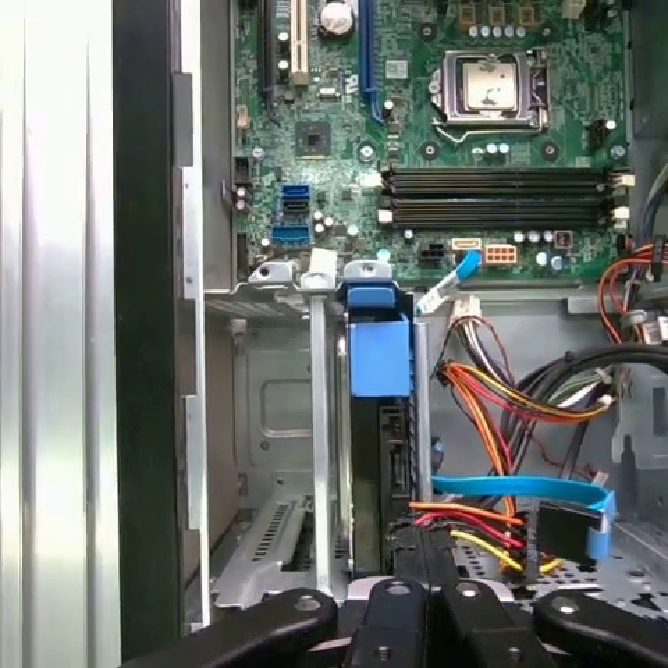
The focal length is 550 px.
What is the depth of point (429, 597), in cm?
12.4
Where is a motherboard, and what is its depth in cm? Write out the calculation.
Position in the image: (415, 132)
Opposite edges: (234, 141), (626, 141)
Size in the image = 626 - 234 = 392 px
Real size ~ 24.9 cm
Distance from the camera = focal length * real size / size in the image = 550 * 24.9 / 392 = 34.9 cm
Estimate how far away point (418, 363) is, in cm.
20.9
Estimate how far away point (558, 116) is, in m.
0.35
